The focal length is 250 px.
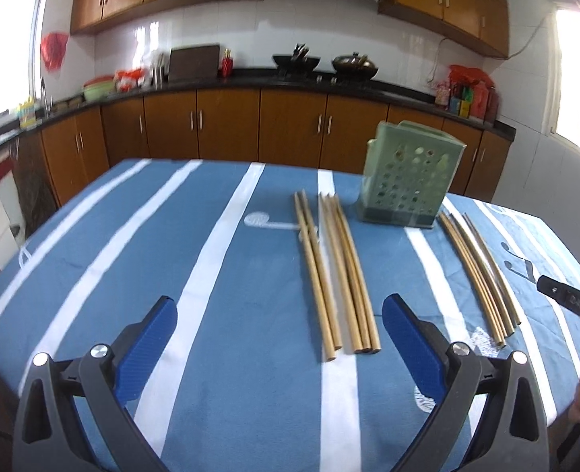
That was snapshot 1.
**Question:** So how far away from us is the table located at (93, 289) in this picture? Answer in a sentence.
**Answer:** The depth is 0.20 metres.

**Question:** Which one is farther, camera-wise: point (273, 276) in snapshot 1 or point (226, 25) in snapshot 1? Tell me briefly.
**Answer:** Farther: point (226, 25) in snapshot 1

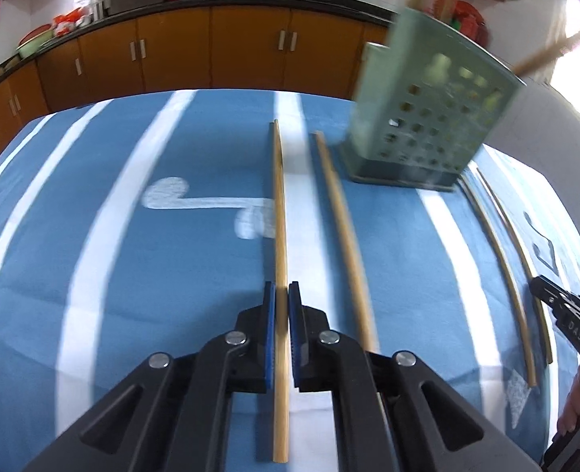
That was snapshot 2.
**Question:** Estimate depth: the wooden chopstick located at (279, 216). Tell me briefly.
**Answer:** 0.16 metres or so.

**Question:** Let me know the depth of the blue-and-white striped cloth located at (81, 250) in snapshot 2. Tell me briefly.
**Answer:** Somewhere near 0.12 metres.

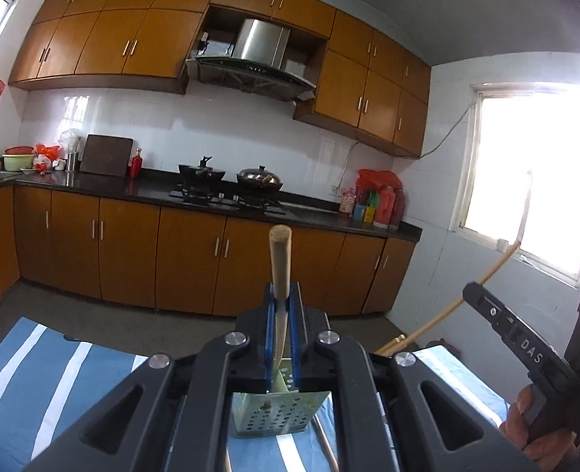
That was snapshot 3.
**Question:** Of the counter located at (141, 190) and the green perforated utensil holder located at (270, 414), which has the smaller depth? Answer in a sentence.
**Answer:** It looks like the green perforated utensil holder is nearer.

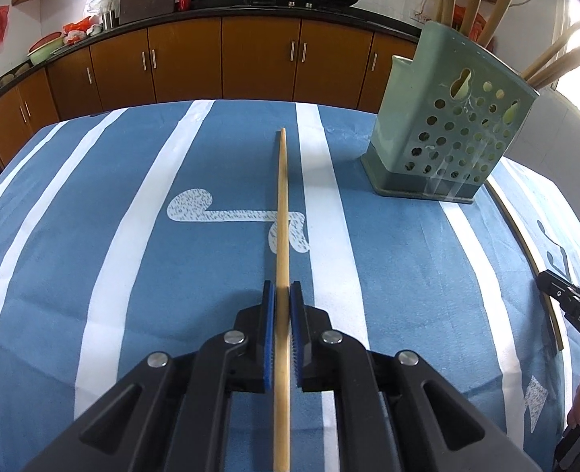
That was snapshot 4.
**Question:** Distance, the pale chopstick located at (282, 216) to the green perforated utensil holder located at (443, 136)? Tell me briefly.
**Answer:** Approximately 0.14 metres.

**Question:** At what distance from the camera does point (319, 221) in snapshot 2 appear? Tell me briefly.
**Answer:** Estimated at 0.17 metres.

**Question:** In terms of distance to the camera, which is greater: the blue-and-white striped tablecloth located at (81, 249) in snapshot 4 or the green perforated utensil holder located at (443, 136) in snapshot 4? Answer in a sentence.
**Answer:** The green perforated utensil holder is the farther one.

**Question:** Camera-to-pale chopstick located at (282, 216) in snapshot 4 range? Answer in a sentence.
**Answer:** The camera is 0.16 metres from the pale chopstick located at (282, 216) in snapshot 4.

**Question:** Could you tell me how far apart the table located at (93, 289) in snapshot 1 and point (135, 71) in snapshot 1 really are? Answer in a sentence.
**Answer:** I'd say 2.15 metres.

